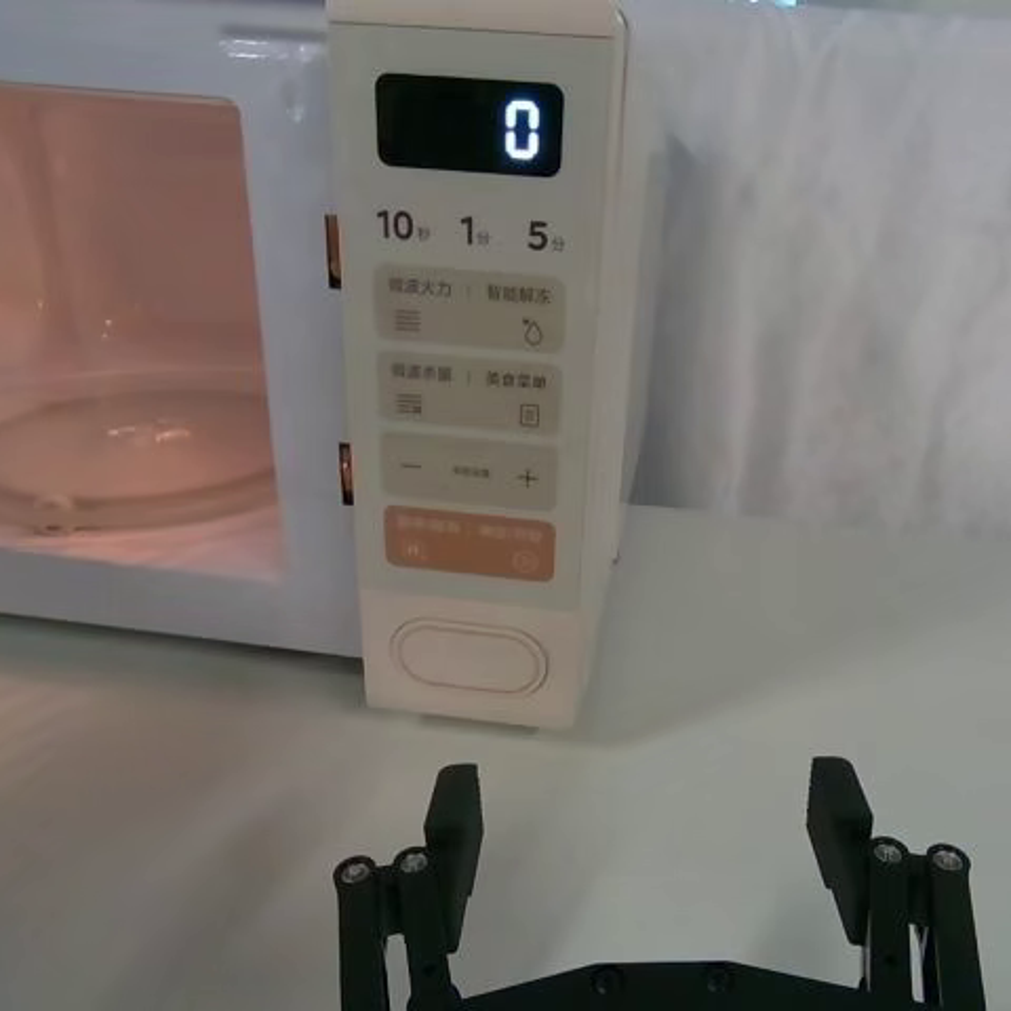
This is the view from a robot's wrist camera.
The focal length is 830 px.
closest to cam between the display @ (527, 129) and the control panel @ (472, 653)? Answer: Going with the display.
